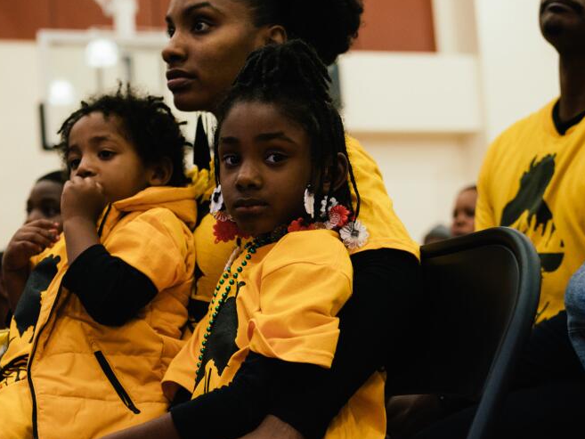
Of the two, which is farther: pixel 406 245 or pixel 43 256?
pixel 43 256

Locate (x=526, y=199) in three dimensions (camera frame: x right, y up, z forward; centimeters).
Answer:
(49, 4, 238)

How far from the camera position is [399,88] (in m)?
11.2

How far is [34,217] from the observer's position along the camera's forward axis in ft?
10.0

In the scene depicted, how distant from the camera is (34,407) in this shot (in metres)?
1.82

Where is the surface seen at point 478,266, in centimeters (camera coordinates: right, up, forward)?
(26, -7, 158)

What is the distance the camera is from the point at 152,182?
7.28ft

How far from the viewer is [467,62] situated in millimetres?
11470

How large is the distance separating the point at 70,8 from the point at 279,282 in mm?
9288

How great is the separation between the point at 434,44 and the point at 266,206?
10.3 meters

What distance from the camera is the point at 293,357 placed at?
1.49m

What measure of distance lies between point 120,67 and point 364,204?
6.96 metres

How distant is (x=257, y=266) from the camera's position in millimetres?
1669

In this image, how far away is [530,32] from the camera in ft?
37.6

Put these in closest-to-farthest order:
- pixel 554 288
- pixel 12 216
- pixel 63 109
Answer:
pixel 554 288 < pixel 63 109 < pixel 12 216

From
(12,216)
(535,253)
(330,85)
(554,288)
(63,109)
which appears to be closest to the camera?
(535,253)

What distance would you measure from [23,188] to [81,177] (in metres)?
8.22

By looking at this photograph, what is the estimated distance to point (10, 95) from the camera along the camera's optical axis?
1006 cm

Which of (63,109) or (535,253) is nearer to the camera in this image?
(535,253)

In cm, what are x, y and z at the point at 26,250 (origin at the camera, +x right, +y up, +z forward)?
(-56, -7, 232)

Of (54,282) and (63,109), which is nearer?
(54,282)

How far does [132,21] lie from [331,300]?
26.2ft

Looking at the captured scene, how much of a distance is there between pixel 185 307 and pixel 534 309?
0.76 meters
